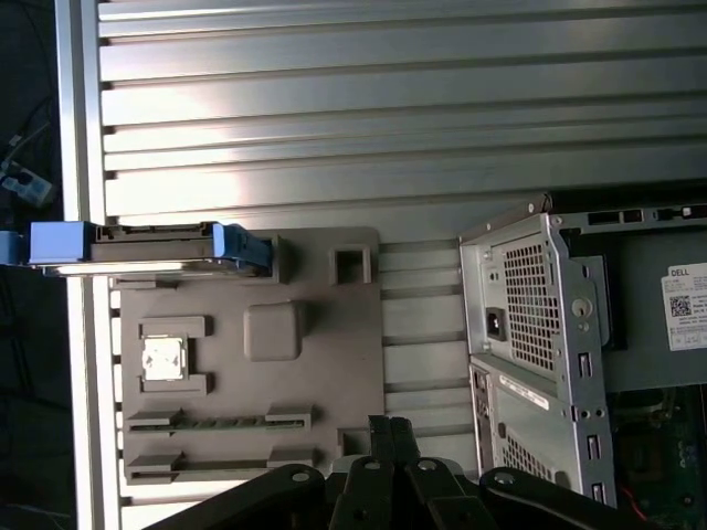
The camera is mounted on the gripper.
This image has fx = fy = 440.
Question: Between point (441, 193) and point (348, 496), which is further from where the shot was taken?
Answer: Point (441, 193).

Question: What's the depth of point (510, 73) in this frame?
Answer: Approx. 0.383 meters.

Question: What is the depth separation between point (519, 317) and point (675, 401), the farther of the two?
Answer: Approx. 0.064 meters.

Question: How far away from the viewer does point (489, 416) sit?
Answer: Approx. 0.317 meters.

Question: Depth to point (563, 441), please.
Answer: Approx. 0.211 meters.

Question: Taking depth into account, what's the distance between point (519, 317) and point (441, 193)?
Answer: Approx. 0.135 meters.

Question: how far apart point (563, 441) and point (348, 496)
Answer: Approx. 0.163 meters.

